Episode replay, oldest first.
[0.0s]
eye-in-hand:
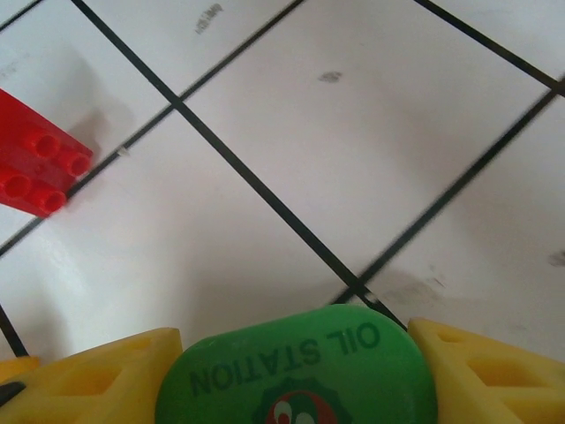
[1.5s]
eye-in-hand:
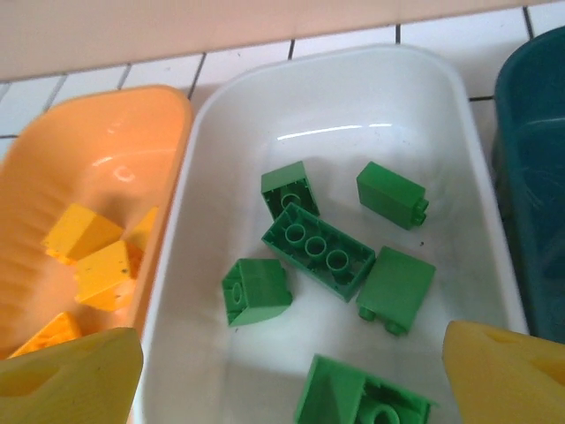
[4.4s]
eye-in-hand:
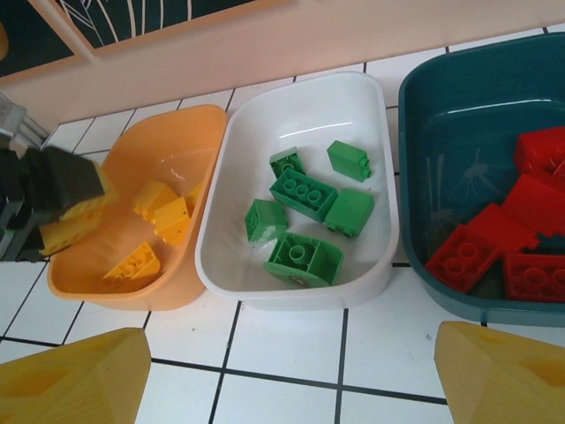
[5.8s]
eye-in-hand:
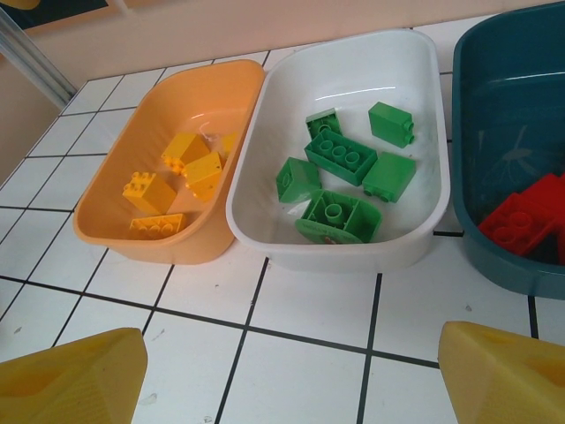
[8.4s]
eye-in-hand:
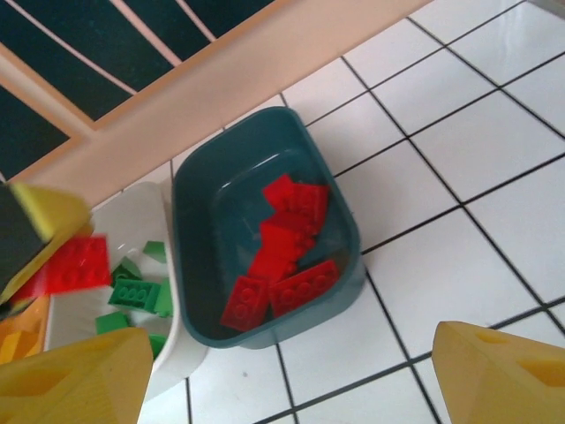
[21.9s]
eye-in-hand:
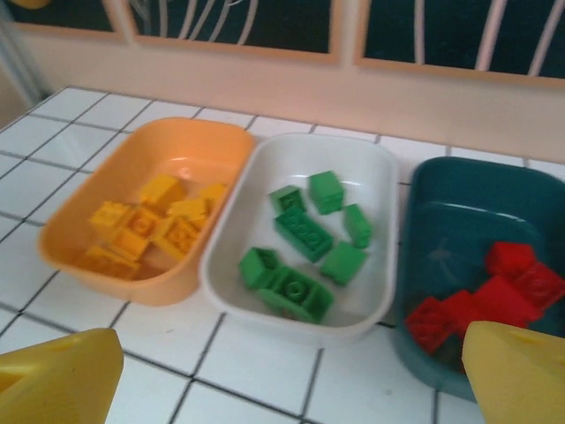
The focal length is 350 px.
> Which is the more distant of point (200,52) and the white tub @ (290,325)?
The more distant is point (200,52).
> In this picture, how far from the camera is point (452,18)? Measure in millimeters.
Maybe 388 mm.
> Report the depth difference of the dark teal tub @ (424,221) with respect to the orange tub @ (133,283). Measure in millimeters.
105 mm farther.
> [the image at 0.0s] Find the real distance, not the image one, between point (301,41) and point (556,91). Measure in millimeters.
I'd say 95 mm.
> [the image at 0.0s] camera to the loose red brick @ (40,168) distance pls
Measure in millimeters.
Depth: 119 mm.
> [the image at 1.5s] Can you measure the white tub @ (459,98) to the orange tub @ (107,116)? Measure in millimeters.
My estimate is 262 mm.
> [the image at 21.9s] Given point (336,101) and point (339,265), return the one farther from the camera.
Point (336,101) is deeper.
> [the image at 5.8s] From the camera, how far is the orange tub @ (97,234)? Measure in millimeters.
Close to 335 mm.
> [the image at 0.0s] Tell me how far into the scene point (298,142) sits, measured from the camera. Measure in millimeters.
The camera is 129 mm from point (298,142).
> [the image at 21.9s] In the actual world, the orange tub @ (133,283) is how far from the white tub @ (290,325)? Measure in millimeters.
Estimated: 139 mm.
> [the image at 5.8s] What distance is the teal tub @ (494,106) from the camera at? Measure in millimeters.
I'd estimate 320 mm.
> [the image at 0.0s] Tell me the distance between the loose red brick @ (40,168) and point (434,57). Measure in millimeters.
That's roughly 148 mm.
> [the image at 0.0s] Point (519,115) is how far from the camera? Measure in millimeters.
Estimated at 120 mm.
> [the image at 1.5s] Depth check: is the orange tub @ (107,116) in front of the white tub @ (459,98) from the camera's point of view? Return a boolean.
false
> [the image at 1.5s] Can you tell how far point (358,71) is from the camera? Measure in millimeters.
Depth: 229 mm.
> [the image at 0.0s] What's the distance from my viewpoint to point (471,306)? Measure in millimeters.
The camera is 105 mm from point (471,306).
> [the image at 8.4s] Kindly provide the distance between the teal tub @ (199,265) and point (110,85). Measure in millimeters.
The distance is about 275 mm.
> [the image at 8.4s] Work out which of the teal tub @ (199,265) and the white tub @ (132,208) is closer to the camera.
The teal tub is nearer.
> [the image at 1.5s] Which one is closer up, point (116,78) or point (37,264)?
point (37,264)
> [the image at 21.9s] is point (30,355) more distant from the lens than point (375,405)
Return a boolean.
false
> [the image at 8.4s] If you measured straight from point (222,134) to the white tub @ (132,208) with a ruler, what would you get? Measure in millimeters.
Roughly 155 mm.
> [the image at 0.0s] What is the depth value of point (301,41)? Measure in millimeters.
It's about 141 mm away.
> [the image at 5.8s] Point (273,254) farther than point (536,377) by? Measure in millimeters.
Approximately 201 mm.
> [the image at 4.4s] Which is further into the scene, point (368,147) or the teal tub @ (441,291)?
Point (368,147) sits farther back.
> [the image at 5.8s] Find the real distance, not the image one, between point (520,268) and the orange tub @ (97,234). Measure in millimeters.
My estimate is 341 mm.
